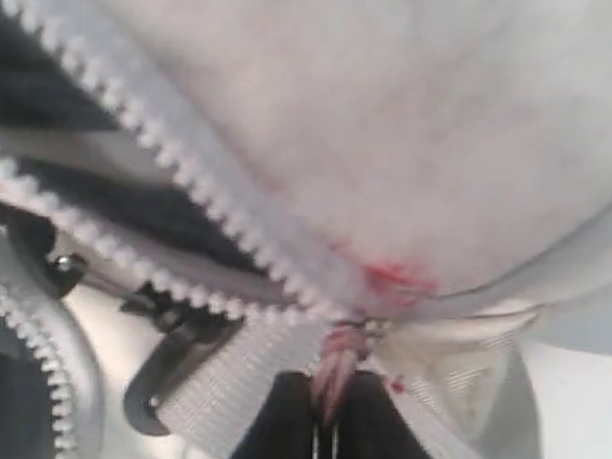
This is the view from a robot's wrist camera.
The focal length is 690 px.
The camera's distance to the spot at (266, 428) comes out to 3.7 inches.
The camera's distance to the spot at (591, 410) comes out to 11.0 inches.
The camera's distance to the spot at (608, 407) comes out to 11.0 inches.
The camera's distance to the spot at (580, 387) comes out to 10.8 inches.
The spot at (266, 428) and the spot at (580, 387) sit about 8.6 inches from each other.
